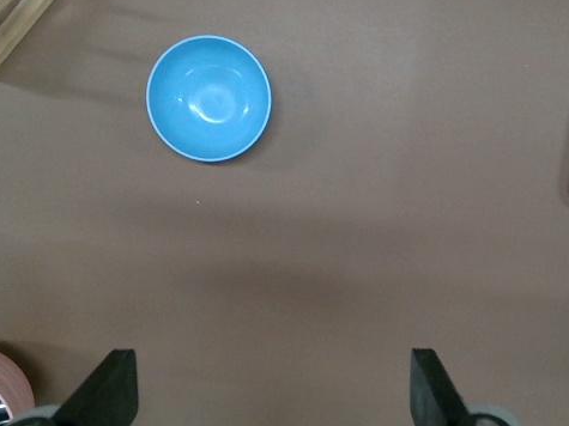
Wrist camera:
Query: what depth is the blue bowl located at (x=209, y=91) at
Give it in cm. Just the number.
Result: 53.7
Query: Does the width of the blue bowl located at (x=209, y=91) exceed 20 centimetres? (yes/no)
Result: No.
